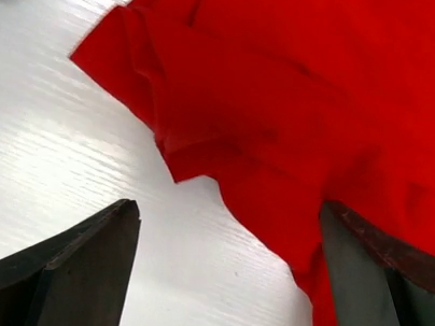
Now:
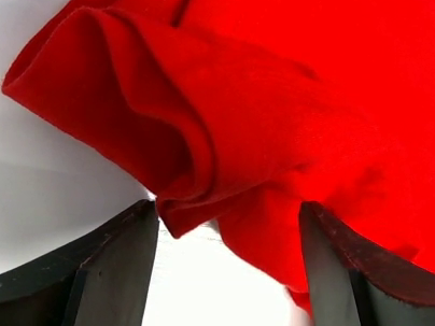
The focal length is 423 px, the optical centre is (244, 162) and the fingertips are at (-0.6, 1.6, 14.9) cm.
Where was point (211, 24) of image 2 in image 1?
[217, 22]
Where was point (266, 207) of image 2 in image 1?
[259, 182]
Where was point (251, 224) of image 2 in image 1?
[246, 195]
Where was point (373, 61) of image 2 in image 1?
[369, 66]
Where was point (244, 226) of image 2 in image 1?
[240, 196]
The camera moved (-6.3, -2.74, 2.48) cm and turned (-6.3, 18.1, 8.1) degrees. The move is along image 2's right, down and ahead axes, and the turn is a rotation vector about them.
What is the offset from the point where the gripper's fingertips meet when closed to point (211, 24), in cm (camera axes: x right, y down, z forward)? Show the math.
Same point in image 1: (217, 22)
Lens distortion: small
Corrected for the turn = (217, 22) rotated by (6.3, -18.1, -8.1) degrees = (44, -30)
Parallax in x = 44 - 211 = -167 px
Pixels from centre = 44 - 244 = -200 px
Depth = (focal length * move right - pixels from centre * move ahead) / parallax = (423 * (-6.3) - (-200) * 2.48) / (-167) = (-2664.9 - (-496)) / (-167) = -2168.9 / (-167) = 13.0 cm
Right of the camera = (x - centre x) * depth / focal length = (211 - 244) * 13.0 / 423 = -1.0 cm
Down from the camera = (y - centre y) * depth / focal length = (24 - 162) * 13.0 / 423 = -4.2 cm
Offset = (right, down, depth) - fingertips = (-1.0, -4.2, 13.0) - (-0.6, 1.6, 14.9) = (-0.4, -5.8, -1.9) cm
Would closing now pinch that exact spot? no
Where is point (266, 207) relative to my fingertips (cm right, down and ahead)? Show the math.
Same point in image 1: (259, 182)
Lens distortion: small
Corrected for the turn = (259, 182) rotated by (6.3, -18.1, -8.1) degrees = (122, 142)
Parallax in x = 122 - 266 = -144 px
Pixels from centre = 122 - 244 = -122 px
Depth = (focal length * move right - pixels from centre * move ahead) / parallax = (423 * (-6.3) - (-122) * 2.48) / (-144) = (-2664.9 - (-302.56)) / (-144) = -2362.34 / (-144) = 16.4 cm
Right of the camera = (x - centre x) * depth / focal length = (266 - 244) * 16.4 / 423 = 0.9 cm
Down from the camera = (y - centre y) * depth / focal length = (207 - 162) * 16.4 / 423 = 1.7 cm
Offset = (right, down, depth) - fingertips = (0.9, 1.7, 16.4) - (-0.6, 1.6, 14.9) = (1.5, 0.1, 1.5) cm
Would closing now pinch that exact spot? maybe
